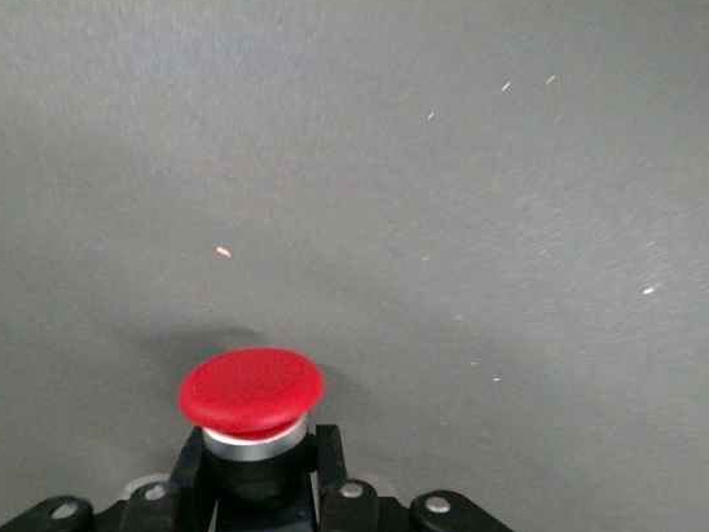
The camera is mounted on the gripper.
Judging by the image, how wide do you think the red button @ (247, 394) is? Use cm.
I'd estimate 3.9 cm.
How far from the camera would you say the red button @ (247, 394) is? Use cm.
Maybe 13.4 cm.
